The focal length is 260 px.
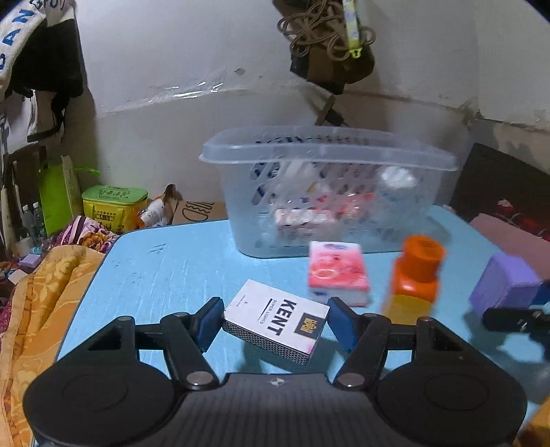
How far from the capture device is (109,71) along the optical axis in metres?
0.681

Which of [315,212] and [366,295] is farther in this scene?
[315,212]

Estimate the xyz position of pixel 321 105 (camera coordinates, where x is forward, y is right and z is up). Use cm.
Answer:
(87.5, 17.9, 53.7)

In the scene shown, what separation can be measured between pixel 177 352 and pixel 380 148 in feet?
0.731

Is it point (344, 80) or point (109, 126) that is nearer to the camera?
point (344, 80)

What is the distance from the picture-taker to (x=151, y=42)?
65.9 centimetres

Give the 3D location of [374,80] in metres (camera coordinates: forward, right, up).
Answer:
(0.826, 0.403, 0.663)

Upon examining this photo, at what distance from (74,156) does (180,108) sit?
54.1cm

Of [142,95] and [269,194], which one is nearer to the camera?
[269,194]

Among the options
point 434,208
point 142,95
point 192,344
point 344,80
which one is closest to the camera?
point 192,344

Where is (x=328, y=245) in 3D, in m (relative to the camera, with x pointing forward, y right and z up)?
(0.256, 0.054, -0.001)

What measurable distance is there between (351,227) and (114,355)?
249 millimetres

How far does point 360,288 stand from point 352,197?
0.300 ft

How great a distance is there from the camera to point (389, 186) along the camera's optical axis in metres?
0.235

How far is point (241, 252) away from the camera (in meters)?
0.293

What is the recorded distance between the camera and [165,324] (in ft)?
0.306

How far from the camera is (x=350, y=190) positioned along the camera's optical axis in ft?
0.778

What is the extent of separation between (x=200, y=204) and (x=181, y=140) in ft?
0.909

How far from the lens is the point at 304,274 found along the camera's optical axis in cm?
26.3

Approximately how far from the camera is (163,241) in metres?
0.322

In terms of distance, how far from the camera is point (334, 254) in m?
0.242

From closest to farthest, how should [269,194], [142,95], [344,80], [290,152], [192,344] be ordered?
[192,344], [290,152], [269,194], [344,80], [142,95]

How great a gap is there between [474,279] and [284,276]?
23.2cm
